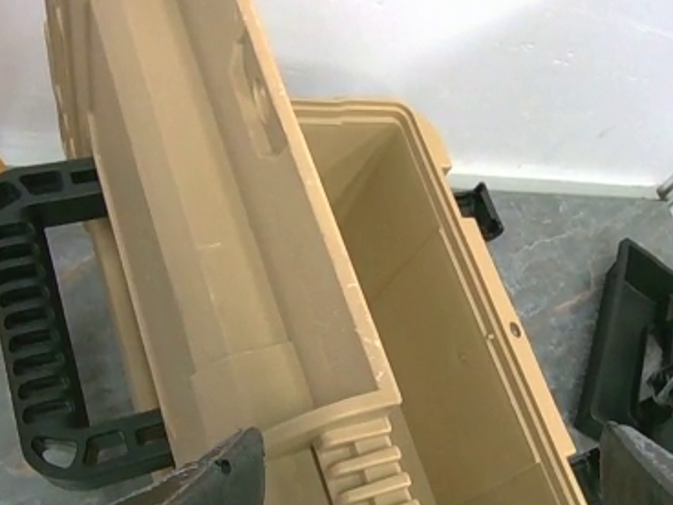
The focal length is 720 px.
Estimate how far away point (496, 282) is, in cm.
57.0
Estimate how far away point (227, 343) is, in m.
0.20
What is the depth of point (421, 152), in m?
0.59
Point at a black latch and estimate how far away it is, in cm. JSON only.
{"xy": [476, 204], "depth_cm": 63.7}
